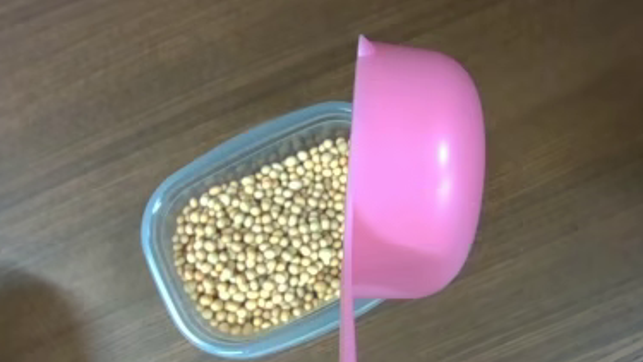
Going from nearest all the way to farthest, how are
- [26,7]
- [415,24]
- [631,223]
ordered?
[631,223]
[415,24]
[26,7]

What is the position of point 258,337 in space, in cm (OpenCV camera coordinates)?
(-3.6, 8.9, 31.4)

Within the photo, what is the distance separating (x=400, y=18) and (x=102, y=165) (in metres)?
0.242

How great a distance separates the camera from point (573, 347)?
0.355m

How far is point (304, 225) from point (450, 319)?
121 millimetres

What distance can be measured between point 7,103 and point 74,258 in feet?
0.423

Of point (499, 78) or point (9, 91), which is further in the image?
point (9, 91)

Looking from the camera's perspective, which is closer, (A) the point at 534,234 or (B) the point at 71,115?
(A) the point at 534,234

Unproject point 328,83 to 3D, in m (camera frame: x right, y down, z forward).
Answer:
(0.006, -0.070, 0.409)

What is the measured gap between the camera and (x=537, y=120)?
15.34 inches

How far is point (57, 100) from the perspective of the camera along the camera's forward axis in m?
0.425

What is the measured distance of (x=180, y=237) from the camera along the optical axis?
336 millimetres

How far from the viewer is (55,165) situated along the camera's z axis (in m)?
0.414

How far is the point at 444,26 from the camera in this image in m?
0.411

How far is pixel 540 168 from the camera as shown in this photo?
0.382 metres

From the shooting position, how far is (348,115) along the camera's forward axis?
1.074 ft

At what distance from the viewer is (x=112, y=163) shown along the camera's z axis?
0.411 meters

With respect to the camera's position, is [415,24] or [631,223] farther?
[415,24]

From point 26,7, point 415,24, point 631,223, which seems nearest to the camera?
point 631,223

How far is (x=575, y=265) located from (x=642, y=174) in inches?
3.17

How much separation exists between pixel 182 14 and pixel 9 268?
0.728 ft

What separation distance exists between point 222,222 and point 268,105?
0.109 meters

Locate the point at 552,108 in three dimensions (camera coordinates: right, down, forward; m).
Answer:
(0.165, -0.051, 0.391)
